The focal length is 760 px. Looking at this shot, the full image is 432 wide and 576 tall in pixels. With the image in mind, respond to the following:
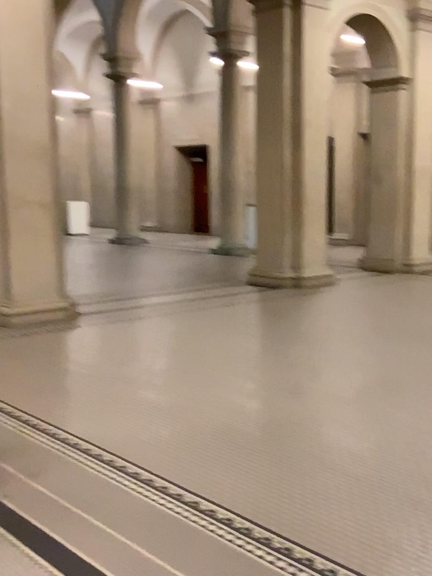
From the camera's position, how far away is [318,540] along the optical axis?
3.18 metres

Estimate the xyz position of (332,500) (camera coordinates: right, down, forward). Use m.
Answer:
(0.55, 1.01, 3.57)

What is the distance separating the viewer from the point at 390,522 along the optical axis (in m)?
3.31

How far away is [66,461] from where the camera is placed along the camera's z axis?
4185 mm

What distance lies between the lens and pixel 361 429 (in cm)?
453

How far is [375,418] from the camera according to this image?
185 inches

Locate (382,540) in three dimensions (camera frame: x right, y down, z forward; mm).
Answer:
(699, 1058, 3152)

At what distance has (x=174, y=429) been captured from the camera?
4636mm

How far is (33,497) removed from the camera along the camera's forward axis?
376 cm

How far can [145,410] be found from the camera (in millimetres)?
4941

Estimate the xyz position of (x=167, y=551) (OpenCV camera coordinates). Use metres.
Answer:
(-0.20, 1.08, 3.15)

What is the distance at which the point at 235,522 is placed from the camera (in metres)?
3.39
